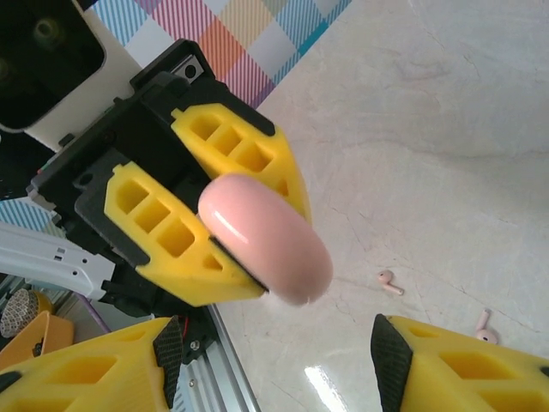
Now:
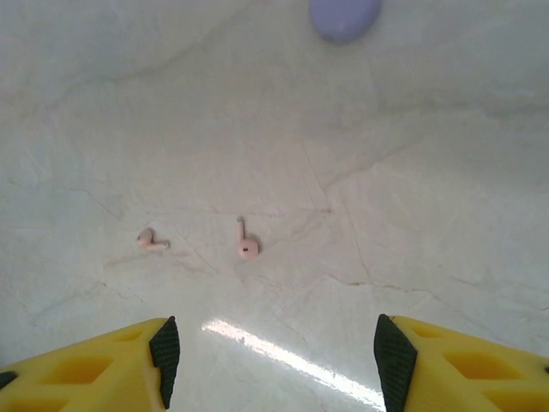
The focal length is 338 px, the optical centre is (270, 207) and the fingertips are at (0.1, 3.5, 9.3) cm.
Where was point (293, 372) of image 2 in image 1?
out of view
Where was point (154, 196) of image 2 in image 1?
[407, 250]
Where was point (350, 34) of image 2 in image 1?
out of view
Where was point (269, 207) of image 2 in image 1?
[524, 317]
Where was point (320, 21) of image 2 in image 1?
out of view
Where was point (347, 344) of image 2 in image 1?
out of view
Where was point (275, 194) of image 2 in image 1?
[536, 310]
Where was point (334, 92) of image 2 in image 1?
out of view
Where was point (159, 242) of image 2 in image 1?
[395, 287]
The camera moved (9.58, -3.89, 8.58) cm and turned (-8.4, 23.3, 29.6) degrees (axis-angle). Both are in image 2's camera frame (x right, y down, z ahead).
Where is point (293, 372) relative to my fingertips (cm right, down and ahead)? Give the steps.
Match in image 1: out of view, so can't triangulate
Depth ≈ 24.7 cm
Right of the camera = (x − centre x) × depth / focal length = (293 − 270) × 24.7 / 338 = 1.7 cm
Down from the camera = (y − centre y) × depth / focal length = (372 − 207) × 24.7 / 338 = 12.1 cm
Offset = (right, down, depth) − fingertips = (1.7, 12.1, 24.7) − (0.1, 3.5, 9.3) = (1.6, 8.6, 15.4) cm
Between the fingers? no
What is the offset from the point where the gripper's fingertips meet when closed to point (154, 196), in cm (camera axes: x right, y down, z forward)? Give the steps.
Match in image 1: (407, 250)
Lens distortion: small
Without the rotation = (407, 250) rotated by (8.4, -23.3, -29.6) degrees = (259, 166)
Disparity in x = 259 − 154 = 105 px
Pixels from centre = 259 − 270 = -11 px
Depth = (focal length × move right − pixels from centre × move ahead) / disparity = (338 × 9.58 − (-11) × 8.58) / 105 = (3238.04 − (-94.38)) / 105 = 3332.42 / 105 = 31.7 cm
Right of the camera = (x − centre x) × depth / focal length = (154 − 270) × 31.7 / 338 = -10.9 cm
Down from the camera = (y − centre y) × depth / focal length = (196 − 207) × 31.7 / 338 = -1.0 cm
Offset = (right, down, depth) − fingertips = (-10.9, -1.0, 31.7) − (0.1, 3.5, 9.3) = (-11.0, -4.5, 22.4) cm
Between the fingers? no
